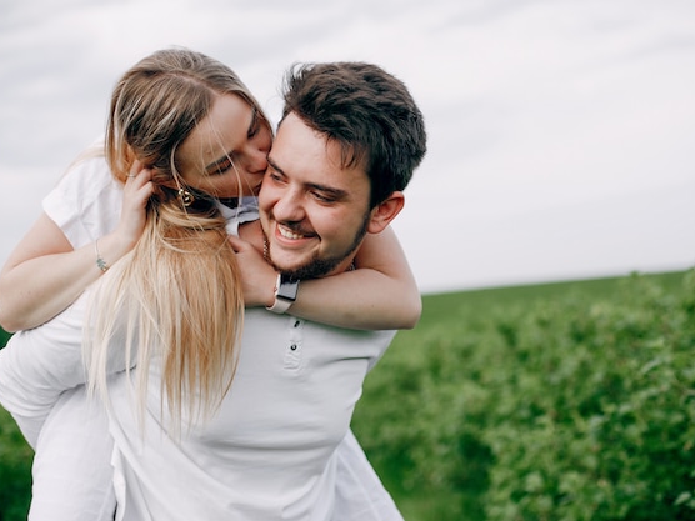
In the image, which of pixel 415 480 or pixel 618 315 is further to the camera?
pixel 415 480

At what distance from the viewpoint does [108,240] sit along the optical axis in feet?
8.95

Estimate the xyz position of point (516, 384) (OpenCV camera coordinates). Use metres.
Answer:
(1.39, 1.02, 7.15)

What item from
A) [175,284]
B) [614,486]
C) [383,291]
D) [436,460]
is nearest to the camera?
[175,284]

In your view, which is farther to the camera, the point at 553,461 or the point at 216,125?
the point at 553,461

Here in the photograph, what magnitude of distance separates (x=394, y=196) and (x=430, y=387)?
629cm

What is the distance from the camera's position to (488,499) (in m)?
6.61

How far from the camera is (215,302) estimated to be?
2521 millimetres

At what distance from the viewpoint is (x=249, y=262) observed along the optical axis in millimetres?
2749

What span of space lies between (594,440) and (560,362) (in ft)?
5.92

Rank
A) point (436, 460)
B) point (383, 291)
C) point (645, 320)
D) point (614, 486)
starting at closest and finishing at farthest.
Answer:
point (383, 291) < point (614, 486) < point (645, 320) < point (436, 460)

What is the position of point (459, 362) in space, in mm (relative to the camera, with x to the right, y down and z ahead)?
(1205, 1104, 9357)

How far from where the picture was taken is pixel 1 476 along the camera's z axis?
17.3ft

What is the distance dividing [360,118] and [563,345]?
406cm

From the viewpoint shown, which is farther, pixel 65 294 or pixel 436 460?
pixel 436 460

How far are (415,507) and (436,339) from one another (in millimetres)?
2901

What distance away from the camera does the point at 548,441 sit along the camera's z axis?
4975 mm

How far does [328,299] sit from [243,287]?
0.29 meters

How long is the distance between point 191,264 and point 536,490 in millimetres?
3130

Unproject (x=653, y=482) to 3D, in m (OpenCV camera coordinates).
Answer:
(1.39, 1.02, 3.96)

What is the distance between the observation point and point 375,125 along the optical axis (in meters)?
2.70

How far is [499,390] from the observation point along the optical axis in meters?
7.36

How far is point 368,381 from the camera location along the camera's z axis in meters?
10.7
